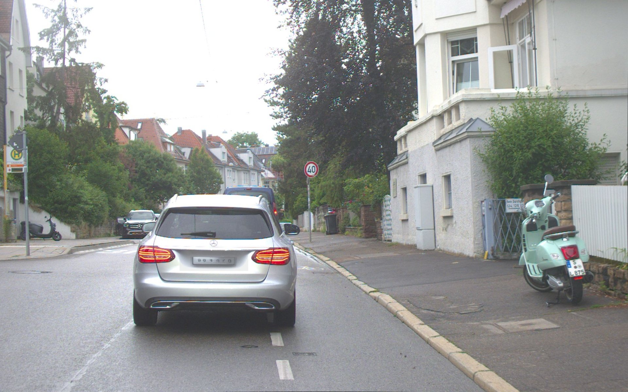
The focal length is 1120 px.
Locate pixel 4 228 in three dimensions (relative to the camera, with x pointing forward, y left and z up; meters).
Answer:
(37.79, 10.37, -1.23)

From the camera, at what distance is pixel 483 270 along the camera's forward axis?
18.3 metres

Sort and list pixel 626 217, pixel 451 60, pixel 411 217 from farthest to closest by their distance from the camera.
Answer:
pixel 411 217 → pixel 451 60 → pixel 626 217

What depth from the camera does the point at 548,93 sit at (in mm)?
21241

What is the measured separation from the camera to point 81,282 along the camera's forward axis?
1764 cm

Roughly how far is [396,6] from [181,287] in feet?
76.3

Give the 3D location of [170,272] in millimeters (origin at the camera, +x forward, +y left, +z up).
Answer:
(11243, 1421, -800)

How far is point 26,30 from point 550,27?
175 ft

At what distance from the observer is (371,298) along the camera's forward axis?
52.1 feet

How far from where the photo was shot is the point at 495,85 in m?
24.3

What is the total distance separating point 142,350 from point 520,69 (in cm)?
1559

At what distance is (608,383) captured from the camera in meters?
8.24

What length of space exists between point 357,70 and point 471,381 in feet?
83.6

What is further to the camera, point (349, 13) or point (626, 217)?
point (349, 13)

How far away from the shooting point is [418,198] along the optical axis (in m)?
28.3

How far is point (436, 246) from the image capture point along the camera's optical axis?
24.5 metres

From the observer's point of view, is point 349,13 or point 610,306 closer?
point 610,306

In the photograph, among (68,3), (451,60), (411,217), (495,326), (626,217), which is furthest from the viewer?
(68,3)

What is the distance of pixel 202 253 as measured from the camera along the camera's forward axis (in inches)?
443

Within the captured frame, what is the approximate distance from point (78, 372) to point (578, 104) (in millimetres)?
14384

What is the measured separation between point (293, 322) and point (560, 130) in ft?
32.9

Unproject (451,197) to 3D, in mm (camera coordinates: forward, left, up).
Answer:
(23543, -2943, -122)

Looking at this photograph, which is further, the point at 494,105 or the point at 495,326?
the point at 494,105
